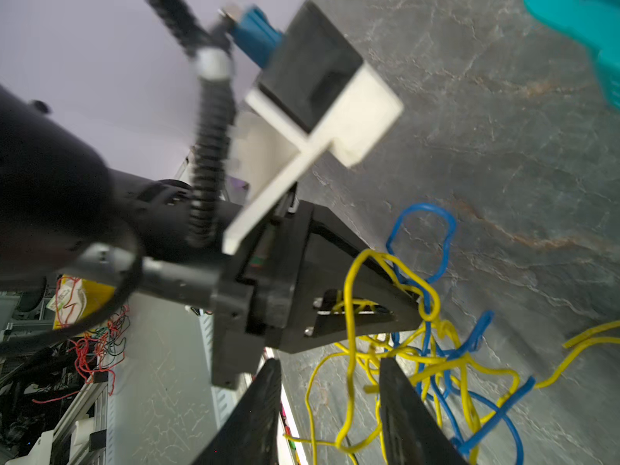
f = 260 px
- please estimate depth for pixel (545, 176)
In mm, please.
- Looks like 172 mm.
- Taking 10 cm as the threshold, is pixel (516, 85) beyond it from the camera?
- yep
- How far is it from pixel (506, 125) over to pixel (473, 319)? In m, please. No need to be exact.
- ~0.14 m
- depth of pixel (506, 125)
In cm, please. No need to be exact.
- I'd say 19 cm.
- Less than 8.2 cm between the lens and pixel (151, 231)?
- nope
